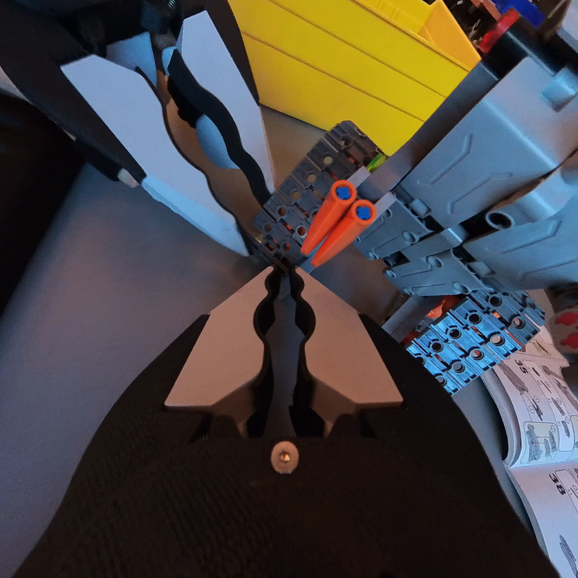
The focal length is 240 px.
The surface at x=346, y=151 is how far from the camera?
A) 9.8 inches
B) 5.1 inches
B
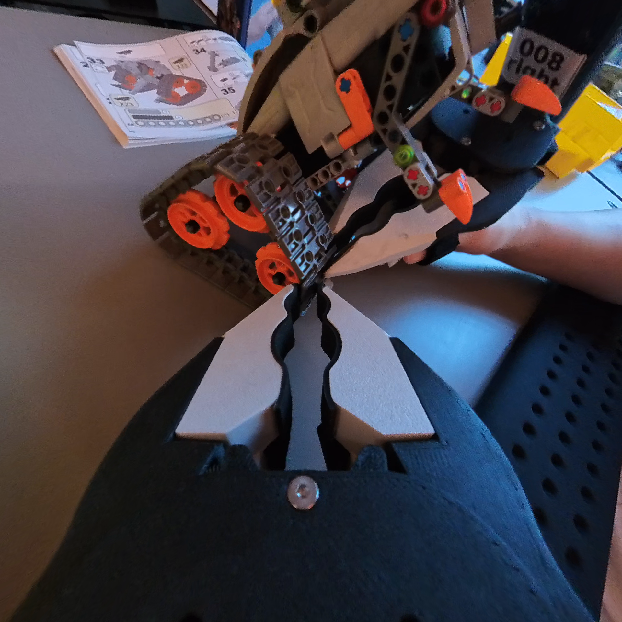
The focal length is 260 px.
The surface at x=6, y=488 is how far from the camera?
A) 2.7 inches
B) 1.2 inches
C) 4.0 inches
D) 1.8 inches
C
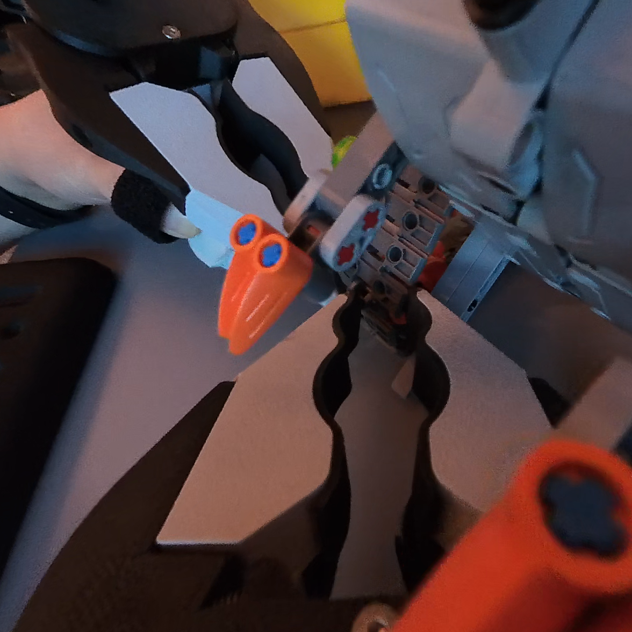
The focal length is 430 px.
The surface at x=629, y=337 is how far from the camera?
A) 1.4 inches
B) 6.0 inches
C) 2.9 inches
B
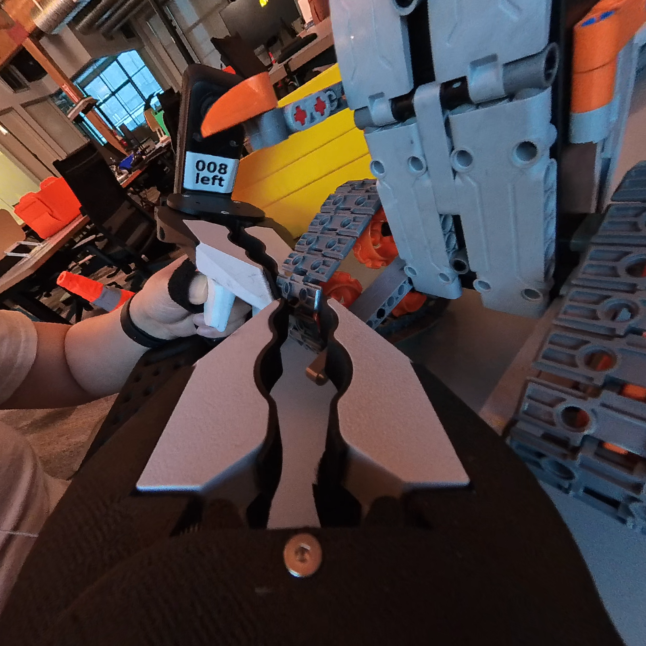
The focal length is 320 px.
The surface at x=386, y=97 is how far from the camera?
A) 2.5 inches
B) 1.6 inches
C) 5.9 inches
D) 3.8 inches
D
